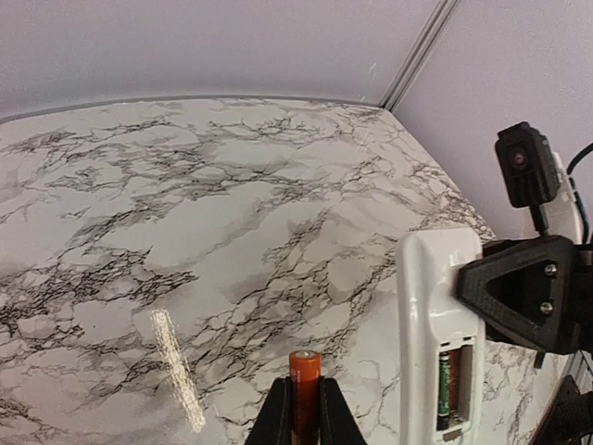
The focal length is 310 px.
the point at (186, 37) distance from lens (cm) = 41.2
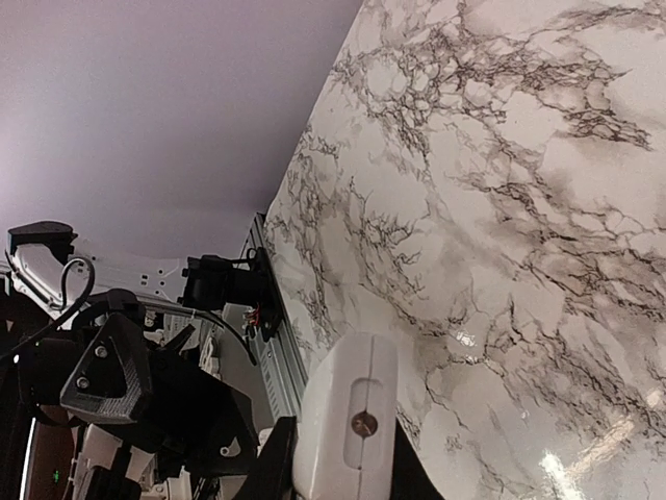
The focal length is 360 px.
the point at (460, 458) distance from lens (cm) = 21.5
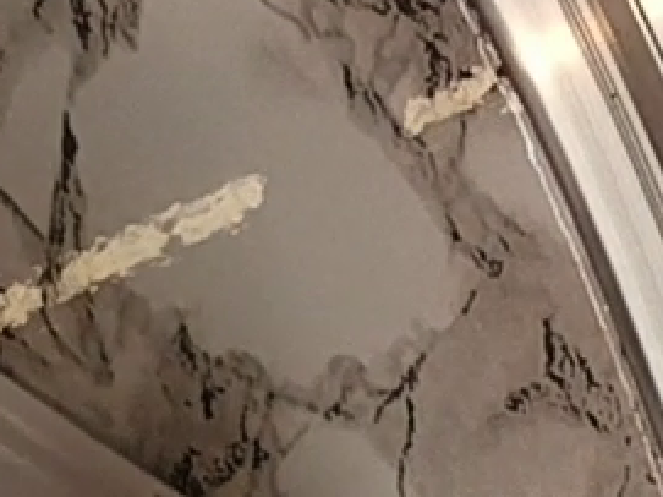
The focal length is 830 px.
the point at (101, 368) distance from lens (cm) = 10.4
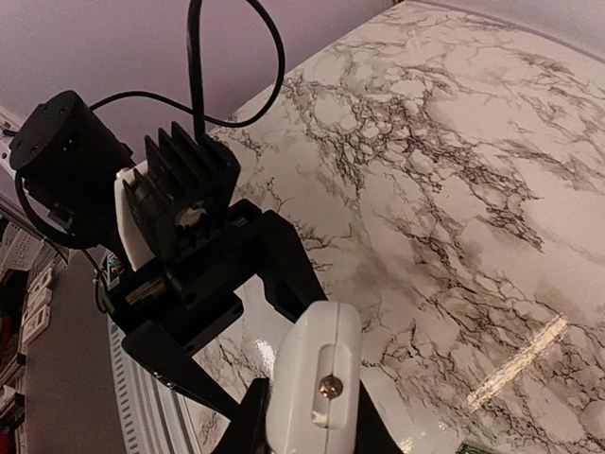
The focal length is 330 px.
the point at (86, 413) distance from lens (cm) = 37.3
